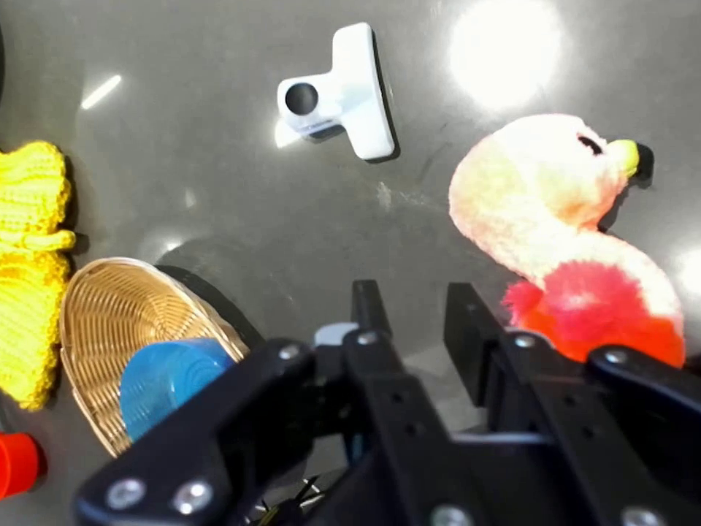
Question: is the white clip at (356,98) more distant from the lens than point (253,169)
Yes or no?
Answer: No

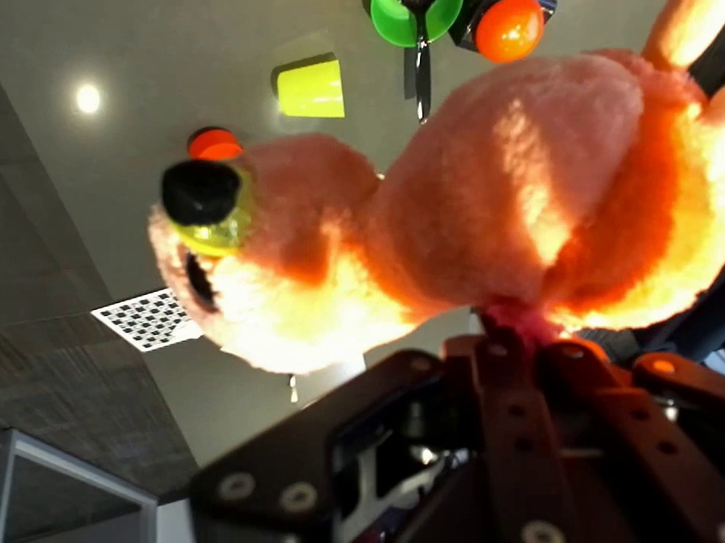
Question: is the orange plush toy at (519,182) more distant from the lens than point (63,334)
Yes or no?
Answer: No

